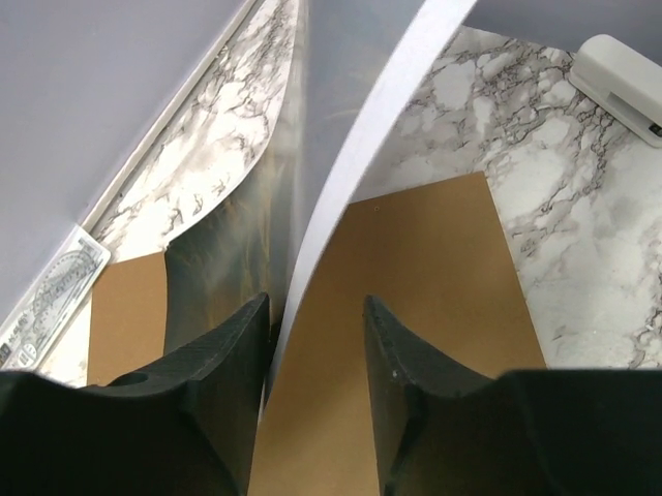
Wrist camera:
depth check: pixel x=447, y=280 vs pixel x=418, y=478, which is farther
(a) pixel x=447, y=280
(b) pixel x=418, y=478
a

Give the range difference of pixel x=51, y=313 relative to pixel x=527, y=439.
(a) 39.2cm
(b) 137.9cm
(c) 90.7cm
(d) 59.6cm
a

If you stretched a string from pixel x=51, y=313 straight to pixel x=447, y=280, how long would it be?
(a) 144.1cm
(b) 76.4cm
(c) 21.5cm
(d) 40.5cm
d

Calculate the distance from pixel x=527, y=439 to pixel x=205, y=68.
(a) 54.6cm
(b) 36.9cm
a

